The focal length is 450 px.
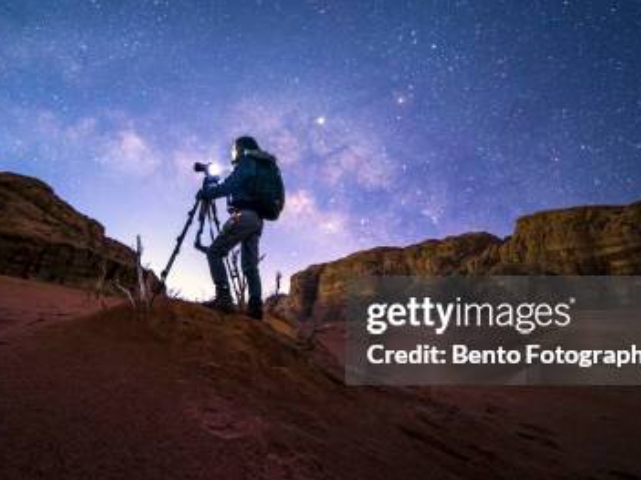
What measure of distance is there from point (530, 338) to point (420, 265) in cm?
6655

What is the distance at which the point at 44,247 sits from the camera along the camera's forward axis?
57.9 feet

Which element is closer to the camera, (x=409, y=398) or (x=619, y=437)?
(x=409, y=398)

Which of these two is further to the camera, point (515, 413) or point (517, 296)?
point (517, 296)

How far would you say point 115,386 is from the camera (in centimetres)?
231

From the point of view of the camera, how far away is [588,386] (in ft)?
34.0

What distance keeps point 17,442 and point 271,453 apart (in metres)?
1.07

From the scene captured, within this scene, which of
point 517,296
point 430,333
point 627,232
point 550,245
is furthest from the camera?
point 550,245

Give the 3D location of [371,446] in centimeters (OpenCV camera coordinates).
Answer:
(28, 125, 283)

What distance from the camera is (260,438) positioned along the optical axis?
216cm

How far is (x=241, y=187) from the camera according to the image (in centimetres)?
467

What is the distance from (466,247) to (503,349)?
6626 cm

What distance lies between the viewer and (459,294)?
50.1 feet

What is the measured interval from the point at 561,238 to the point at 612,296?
17974mm

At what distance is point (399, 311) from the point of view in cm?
1410

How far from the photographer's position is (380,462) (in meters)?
2.59

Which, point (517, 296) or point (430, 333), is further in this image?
point (517, 296)

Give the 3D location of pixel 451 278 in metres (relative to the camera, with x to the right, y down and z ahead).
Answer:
(3.96, 1.20, 15.09)

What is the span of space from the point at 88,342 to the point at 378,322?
1015 cm

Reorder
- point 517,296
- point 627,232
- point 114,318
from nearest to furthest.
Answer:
point 114,318
point 517,296
point 627,232

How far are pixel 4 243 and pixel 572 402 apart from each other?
60.6ft

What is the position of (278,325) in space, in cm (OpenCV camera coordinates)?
(-57, 109, 567)

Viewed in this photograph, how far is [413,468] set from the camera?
9.03ft
